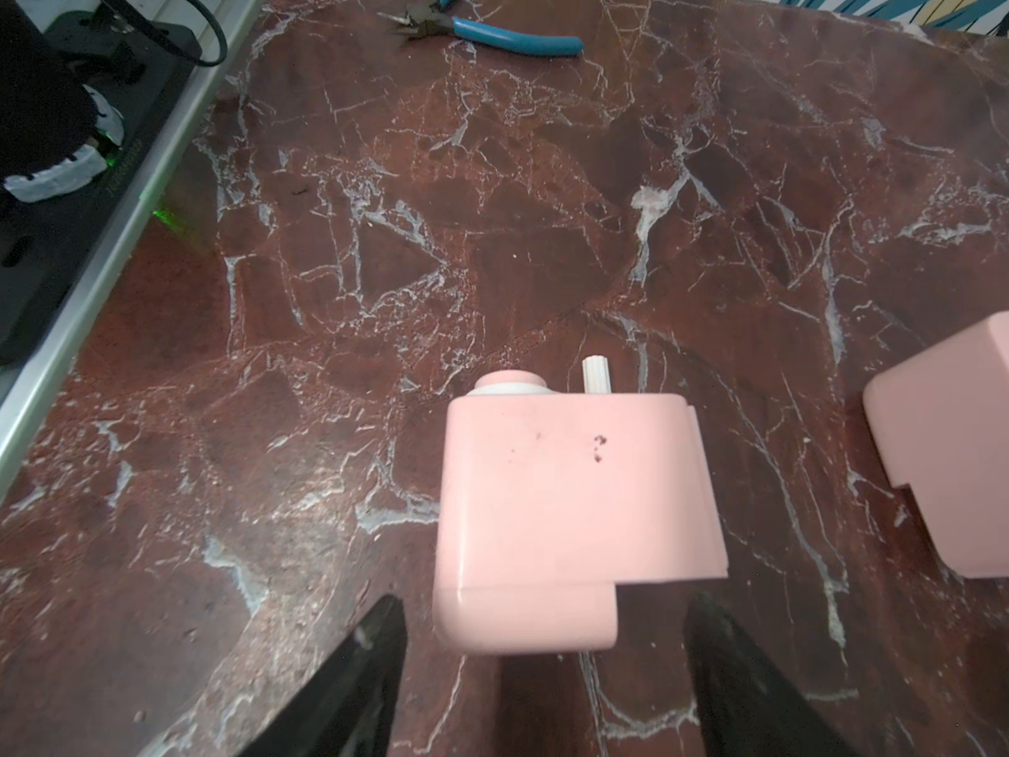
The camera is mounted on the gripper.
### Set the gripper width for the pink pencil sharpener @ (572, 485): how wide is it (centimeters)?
7.6 cm

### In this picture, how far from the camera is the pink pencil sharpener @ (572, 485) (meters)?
0.116 m

